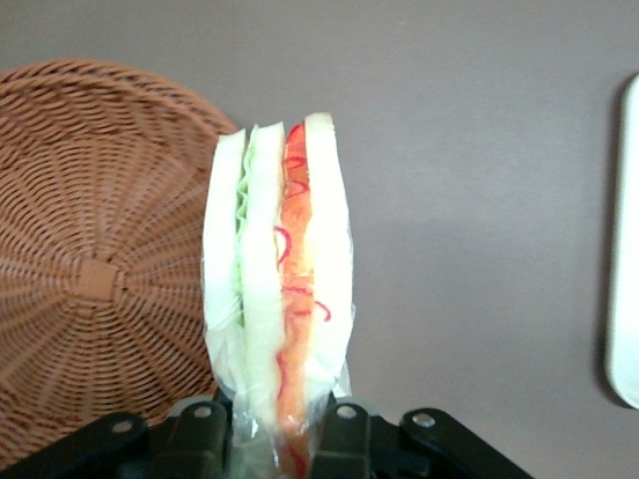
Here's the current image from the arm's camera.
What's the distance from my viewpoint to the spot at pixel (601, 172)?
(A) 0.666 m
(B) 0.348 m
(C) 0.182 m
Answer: B
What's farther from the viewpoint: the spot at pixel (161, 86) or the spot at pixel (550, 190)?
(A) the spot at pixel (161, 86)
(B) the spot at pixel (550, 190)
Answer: B
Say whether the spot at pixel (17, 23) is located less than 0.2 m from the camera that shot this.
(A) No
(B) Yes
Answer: A
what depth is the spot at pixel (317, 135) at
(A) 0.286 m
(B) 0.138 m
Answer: B
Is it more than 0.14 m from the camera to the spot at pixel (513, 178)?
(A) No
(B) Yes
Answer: B
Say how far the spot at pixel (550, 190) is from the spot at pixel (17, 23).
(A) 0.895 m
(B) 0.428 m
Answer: B
